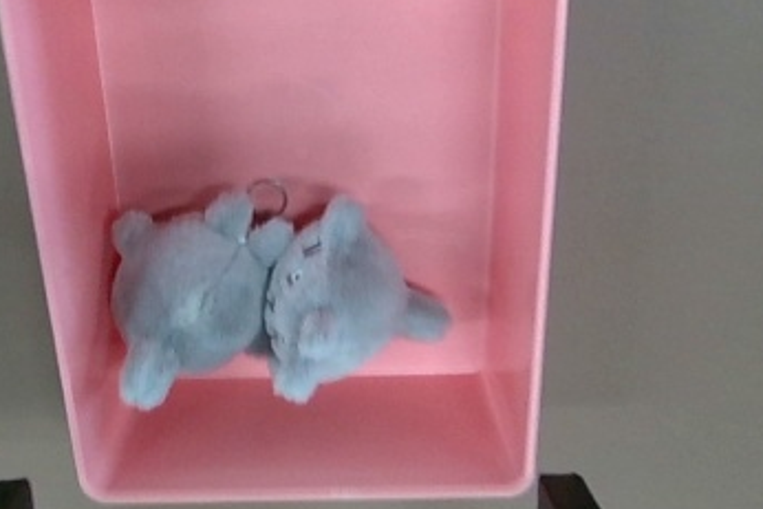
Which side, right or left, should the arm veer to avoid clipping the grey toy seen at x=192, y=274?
right
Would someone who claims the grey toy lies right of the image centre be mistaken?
yes
